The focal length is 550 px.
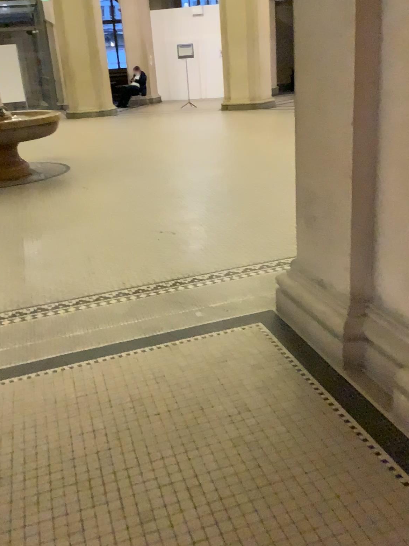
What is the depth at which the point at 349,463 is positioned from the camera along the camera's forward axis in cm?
195

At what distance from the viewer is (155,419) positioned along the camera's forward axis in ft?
7.44

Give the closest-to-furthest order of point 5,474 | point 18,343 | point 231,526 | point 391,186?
point 231,526 < point 5,474 < point 391,186 < point 18,343

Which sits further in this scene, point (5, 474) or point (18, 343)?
point (18, 343)

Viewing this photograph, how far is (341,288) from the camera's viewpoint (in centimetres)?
257

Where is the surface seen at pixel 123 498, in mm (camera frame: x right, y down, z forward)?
(-268, 746, 1879)

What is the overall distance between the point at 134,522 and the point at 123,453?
336mm

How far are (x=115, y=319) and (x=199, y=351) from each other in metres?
0.65

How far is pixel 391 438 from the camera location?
2.04m

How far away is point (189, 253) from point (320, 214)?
167 centimetres

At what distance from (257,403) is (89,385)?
0.78m

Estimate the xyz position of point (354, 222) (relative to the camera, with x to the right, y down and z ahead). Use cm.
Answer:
(65, -22, 240)

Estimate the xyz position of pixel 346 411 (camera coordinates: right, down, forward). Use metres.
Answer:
(0.56, 0.55, 2.22)

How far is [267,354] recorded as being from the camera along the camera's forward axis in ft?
8.89

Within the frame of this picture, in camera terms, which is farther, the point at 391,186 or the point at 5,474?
the point at 391,186

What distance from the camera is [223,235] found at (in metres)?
4.46

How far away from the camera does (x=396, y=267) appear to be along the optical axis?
2.27 m

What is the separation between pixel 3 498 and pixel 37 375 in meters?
0.81

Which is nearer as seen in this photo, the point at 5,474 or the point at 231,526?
the point at 231,526

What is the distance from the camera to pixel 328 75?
2308 mm

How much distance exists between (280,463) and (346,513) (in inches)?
11.5

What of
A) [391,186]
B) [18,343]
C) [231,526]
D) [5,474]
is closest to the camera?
[231,526]

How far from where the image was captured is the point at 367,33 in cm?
210
